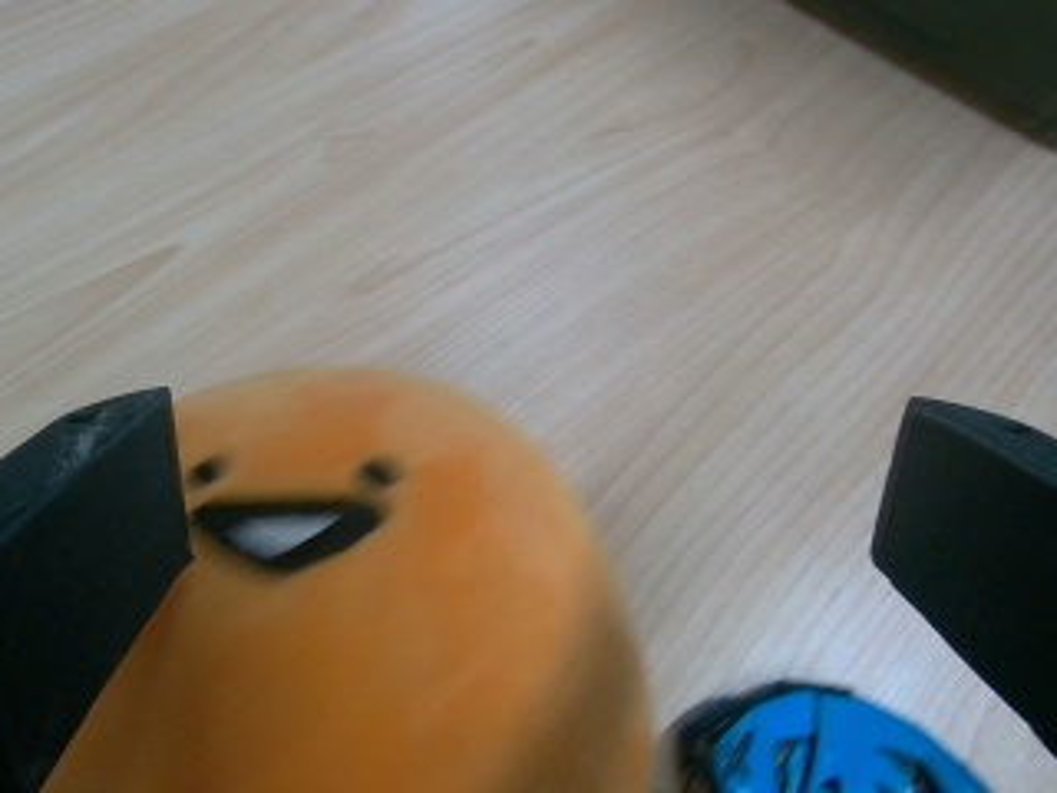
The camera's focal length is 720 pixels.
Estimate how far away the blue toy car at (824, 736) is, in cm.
16.4
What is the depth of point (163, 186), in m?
0.260
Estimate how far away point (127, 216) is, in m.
0.253
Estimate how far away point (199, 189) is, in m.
0.259
